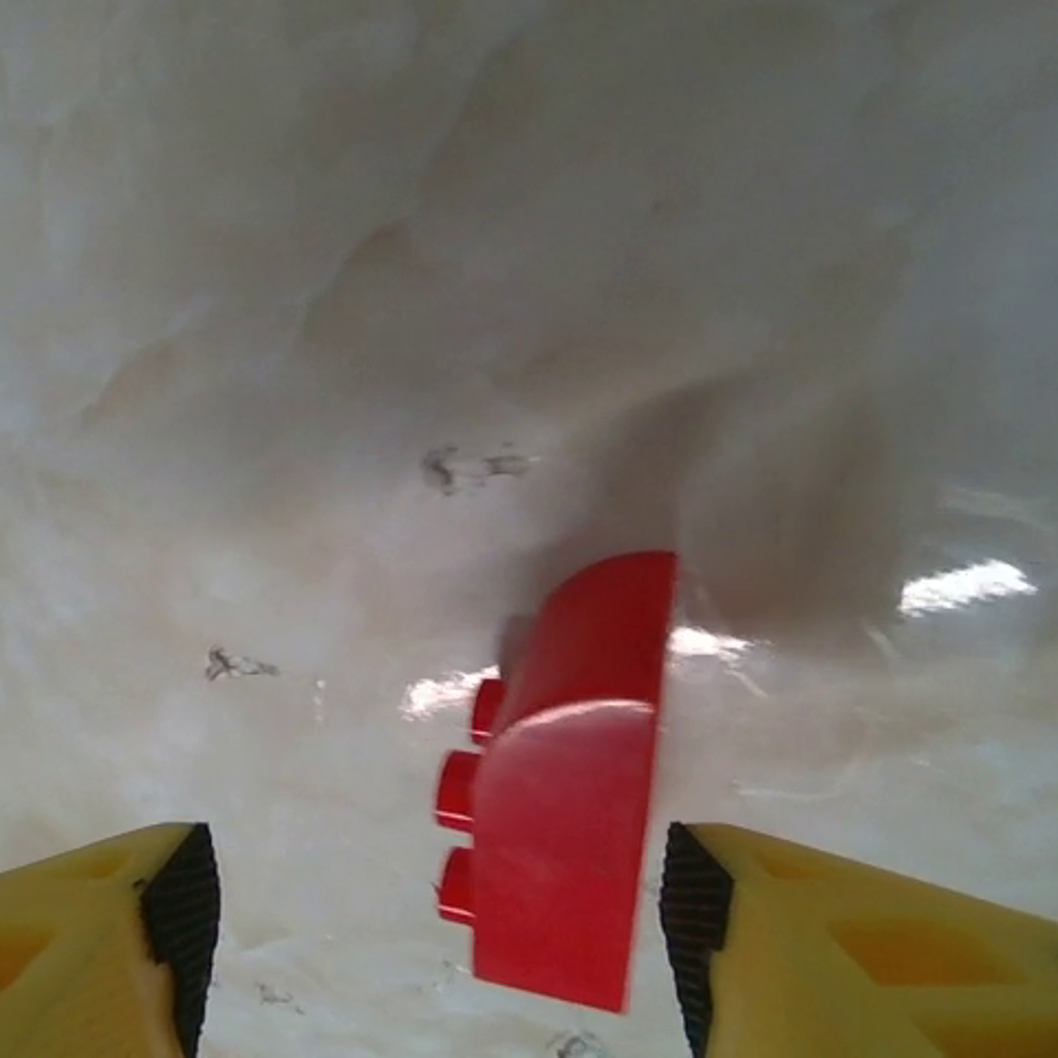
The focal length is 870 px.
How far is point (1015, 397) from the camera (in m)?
0.091
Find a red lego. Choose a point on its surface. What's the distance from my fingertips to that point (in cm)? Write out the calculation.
Where the fingertips would meet: pixel (442, 865), depth ≈ 9.3 cm
Red lego: pixel (558, 772), depth ≈ 9.1 cm
Ahead = object depth − fingertip depth = 9.1 − 9.3 = -0.2 cm
Right of the fingertips ≈ 1.2 cm
Down from the fingertips ≈ -1.1 cm
Distance = √(ahead² + right² + down²) = √((-0.2)² + 1.2² + (-1.1)²) = 1.6 cm
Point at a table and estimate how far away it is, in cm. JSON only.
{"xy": [393, 265], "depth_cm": 10.5}
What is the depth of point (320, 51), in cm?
9.7
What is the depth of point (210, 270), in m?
0.112
